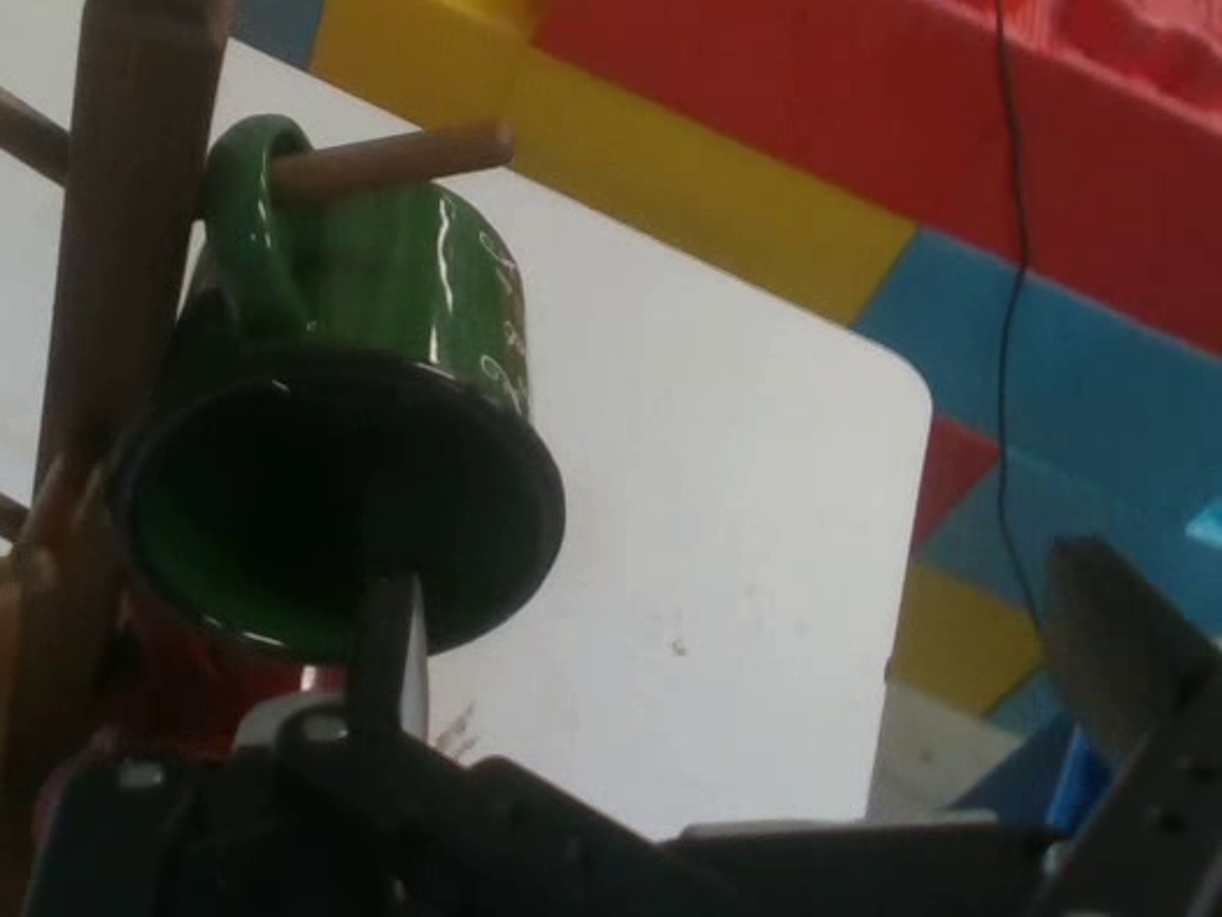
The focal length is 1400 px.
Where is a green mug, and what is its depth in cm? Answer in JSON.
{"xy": [340, 438], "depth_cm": 33.4}
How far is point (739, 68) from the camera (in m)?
0.931
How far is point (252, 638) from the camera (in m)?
0.301
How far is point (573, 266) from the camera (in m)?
0.694
